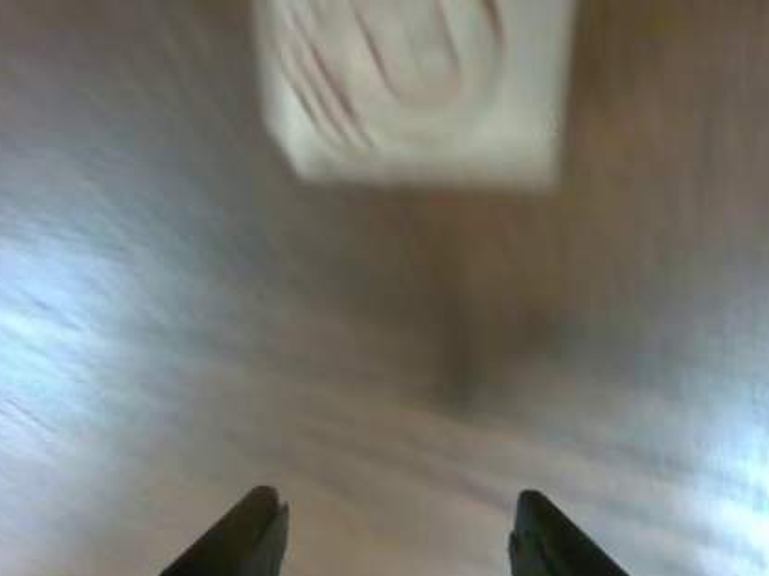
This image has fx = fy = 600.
- How far in front of the end effector tip, along its axis, is the block at 418,56 in m? Just the number.
= 0.023
- Measure how far the block at 418,56 sits above or below the gripper's centerline in the wrist view. Measure in m. Just the number. Positive means down.
= -0.067
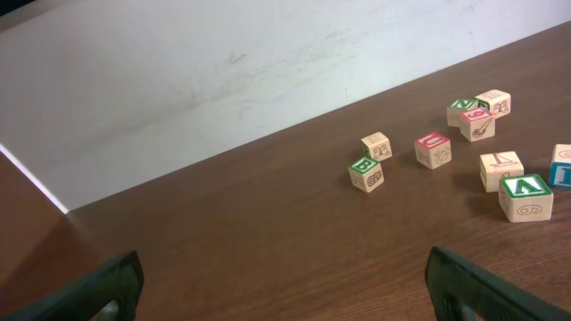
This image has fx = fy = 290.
- How far in front of the end effector tip, along its axis, is the block at 526,194 in m? Just the number.
= 0.141
